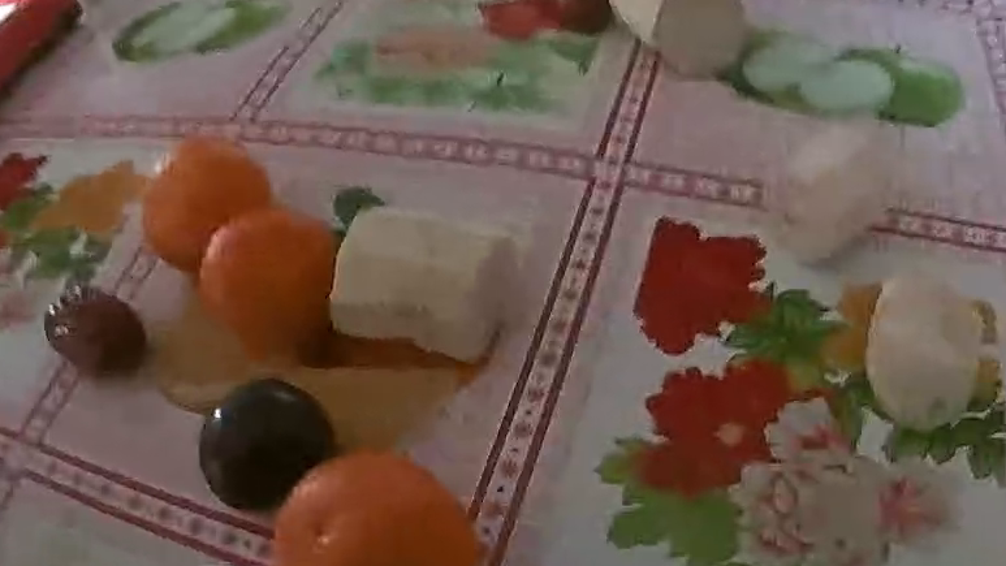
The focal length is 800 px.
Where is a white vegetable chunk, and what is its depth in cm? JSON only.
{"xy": [423, 280], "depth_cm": 16.8}
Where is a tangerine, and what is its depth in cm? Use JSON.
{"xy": [379, 556], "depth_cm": 12.7}
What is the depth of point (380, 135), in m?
0.230
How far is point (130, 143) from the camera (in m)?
0.255
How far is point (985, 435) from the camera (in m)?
0.145
